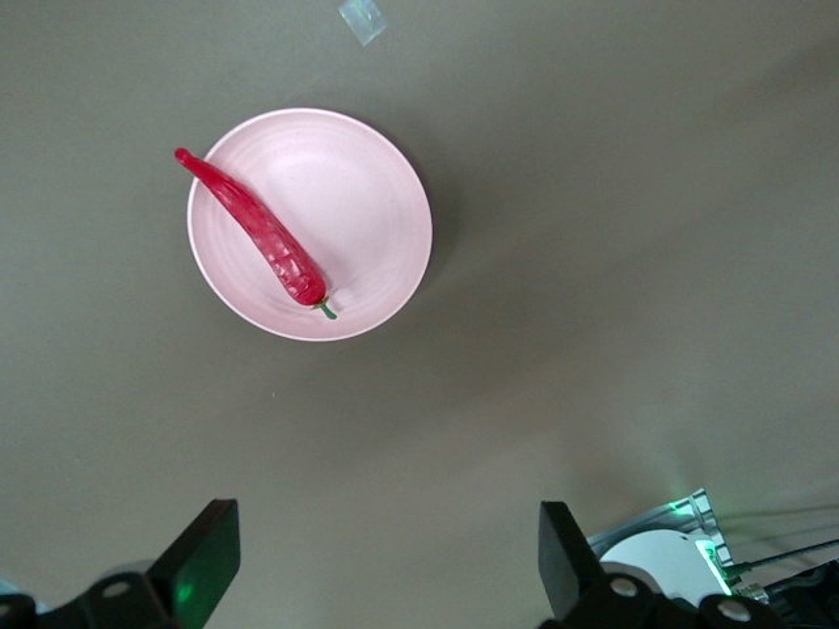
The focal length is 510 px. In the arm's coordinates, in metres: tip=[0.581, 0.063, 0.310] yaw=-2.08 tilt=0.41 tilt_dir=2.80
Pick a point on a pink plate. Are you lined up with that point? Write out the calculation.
Pink plate: pixel (336, 182)
Spot straight below the gripper: (382, 222)
Gap right in the picture ≈ -0.036 m
Gap up in the picture ≈ 0.035 m
Picture right, in the arm's axes = (cos(yaw), sin(yaw)) = (cos(-2.08), sin(-2.08)) = (-0.487, -0.873)
Picture up, in the arm's axes = (-sin(yaw), cos(yaw)) = (0.873, -0.487)
Move = gap right × picture right + gap up × picture up = -0.036 × (-0.487, -0.873) + 0.035 × (0.873, -0.487) = (0.048, 0.014) m
New position = tip + move = (0.581, 0.063) + (0.048, 0.014) = (0.629, 0.077) m
Length of the move = √(0.048² + 0.014²) = 0.050 m
Lined up (within 0.02 m)? 0.050 ≥ 0.02, so no
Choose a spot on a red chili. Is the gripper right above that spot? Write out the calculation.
Red chili: pixel (298, 274)
Spot straight below the gripper: (382, 222)
Gap right in the picture ≈ -0.073 m
Gap up in the picture ≈ -0.035 m
Picture right, in the arm's axes = (cos(yaw), sin(yaw)) = (cos(-2.08), sin(-2.08)) = (-0.487, -0.873)
Picture up, in the arm's axes = (-sin(yaw), cos(yaw)) = (0.873, -0.487)
Move = gap right × picture right + gap up × picture up = -0.073 × (-0.487, -0.873) + (-0.035) × (0.873, -0.487) = (0.005, 0.081) m
New position = tip + move = (0.581, 0.063) + (0.005, 0.081) = (0.586, 0.144) m
Length of the move = √(0.005² + 0.081²) = 0.081 m
Lined up (within 0.02 m)? 0.081 ≥ 0.02, so no
